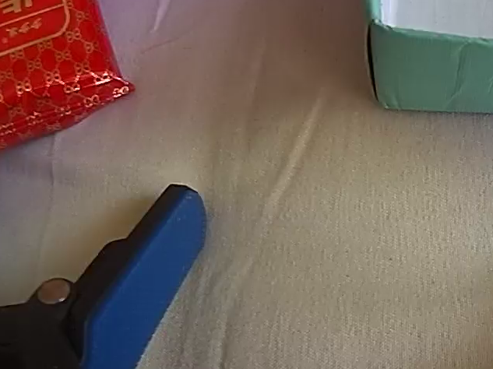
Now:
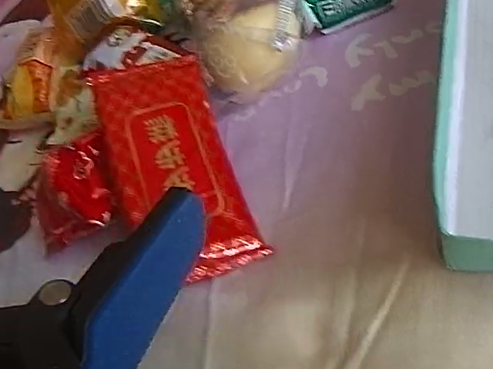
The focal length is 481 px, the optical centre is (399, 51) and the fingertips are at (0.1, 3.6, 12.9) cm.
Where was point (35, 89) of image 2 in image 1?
out of view
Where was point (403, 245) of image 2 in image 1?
[318, 75]
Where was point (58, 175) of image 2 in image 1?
out of view
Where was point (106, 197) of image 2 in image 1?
out of view
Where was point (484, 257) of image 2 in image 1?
[446, 74]
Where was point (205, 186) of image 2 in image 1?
out of view
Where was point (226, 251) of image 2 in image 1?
[66, 87]
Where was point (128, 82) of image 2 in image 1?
out of view
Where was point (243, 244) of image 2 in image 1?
[91, 78]
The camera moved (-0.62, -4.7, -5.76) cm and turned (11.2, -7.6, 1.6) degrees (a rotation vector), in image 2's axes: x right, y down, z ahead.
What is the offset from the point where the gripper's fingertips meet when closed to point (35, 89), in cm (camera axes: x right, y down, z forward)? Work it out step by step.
Same point in image 1: out of view, so can't triangulate
Depth ≈ 24.7 cm
Right of the camera ≈ -23.8 cm
Down from the camera ≈ 2.4 cm
From the fingertips = (right, down, depth) − fingertips = (-23.8, 2.4, 24.7) − (0.1, 3.6, 12.9) = (-23.9, -1.2, 11.8) cm
If I closed now, would that point be between the fingertips? no
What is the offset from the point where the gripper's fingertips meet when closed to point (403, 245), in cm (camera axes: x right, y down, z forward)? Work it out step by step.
Same point in image 1: (318, 75)
Lens distortion: too large to triangulate
Depth ≈ 18.3 cm
Right of the camera ≈ 0.2 cm
Down from the camera ≈ 7.8 cm
From the fingertips = (right, down, depth) − fingertips = (0.2, 7.8, 18.3) − (0.1, 3.6, 12.9) = (0.1, 4.2, 5.4) cm
If I closed now, would that point be between the fingertips? no
